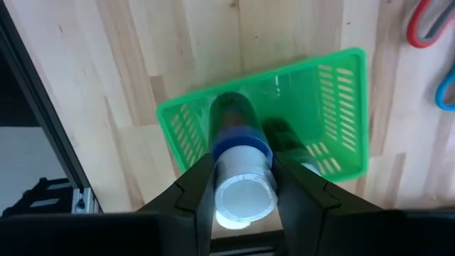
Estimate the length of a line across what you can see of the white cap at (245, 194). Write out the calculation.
Physical size ~ 3.2 cm
Opposite edges: (245, 146), (245, 222)
Size in pixels = 222 - 146 = 76 px
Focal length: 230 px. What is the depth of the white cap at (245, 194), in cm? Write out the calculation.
Distance = focal length * physical size / size in pixels = 230 * 3.2 / 76 = 9.7 cm
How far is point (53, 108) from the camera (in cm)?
22.3
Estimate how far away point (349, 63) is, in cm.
17.2
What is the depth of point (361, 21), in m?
0.201
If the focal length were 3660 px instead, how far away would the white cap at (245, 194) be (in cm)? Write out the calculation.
Distance = focal length * physical size / size in pixels = 3660 * 3.2 / 76 = 154.1 cm
